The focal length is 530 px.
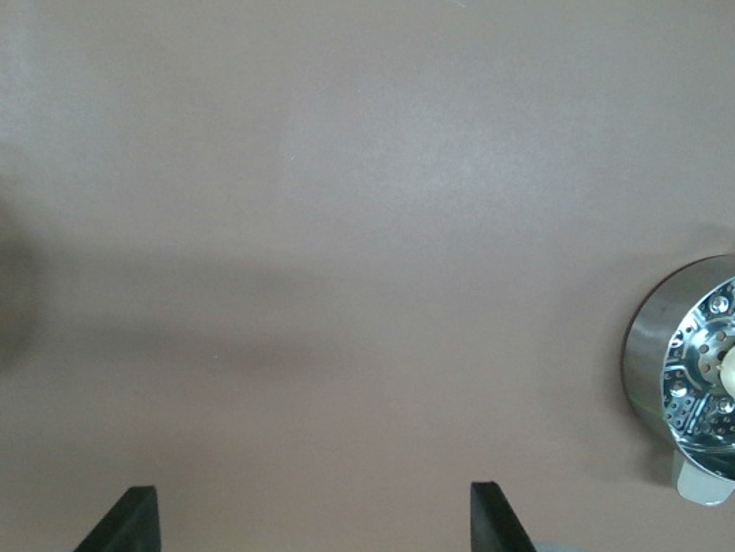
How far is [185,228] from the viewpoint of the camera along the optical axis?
0.585m

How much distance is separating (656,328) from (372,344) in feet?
0.995

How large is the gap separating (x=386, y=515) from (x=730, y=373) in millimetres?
428

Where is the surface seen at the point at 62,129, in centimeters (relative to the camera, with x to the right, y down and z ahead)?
(-33.2, -15.9, 56.9)

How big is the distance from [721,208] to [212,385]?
606 millimetres

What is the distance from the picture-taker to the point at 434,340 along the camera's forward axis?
606 mm

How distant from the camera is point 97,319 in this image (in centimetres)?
59.5

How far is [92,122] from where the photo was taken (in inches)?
22.38

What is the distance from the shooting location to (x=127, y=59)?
562 mm

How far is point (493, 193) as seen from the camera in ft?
1.925

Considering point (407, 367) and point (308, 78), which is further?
point (407, 367)

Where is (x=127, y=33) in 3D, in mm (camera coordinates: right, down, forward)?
(-253, -256, 558)

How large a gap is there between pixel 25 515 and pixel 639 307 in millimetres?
775

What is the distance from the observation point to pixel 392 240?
0.590m

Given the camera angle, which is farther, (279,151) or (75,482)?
(75,482)

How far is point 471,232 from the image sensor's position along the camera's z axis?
0.591 m

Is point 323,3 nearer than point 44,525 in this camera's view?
Yes

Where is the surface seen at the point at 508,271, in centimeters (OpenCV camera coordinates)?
(15.7, -0.4, 59.8)

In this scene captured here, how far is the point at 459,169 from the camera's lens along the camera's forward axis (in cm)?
58.3

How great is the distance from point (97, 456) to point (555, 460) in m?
0.547

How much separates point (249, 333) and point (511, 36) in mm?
428
